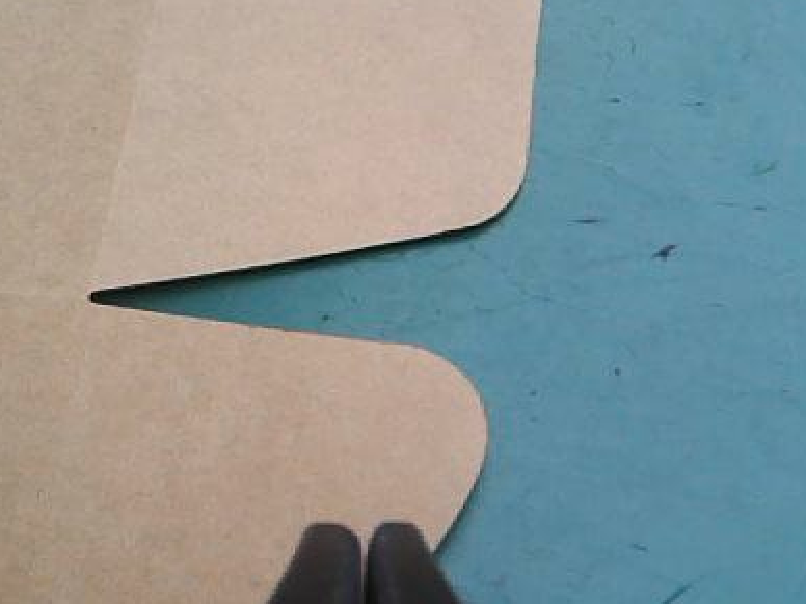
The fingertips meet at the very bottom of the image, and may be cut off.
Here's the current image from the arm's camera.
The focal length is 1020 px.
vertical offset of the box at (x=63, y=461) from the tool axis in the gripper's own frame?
Down: 1.4 inches.

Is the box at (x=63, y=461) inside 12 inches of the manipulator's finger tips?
Yes.

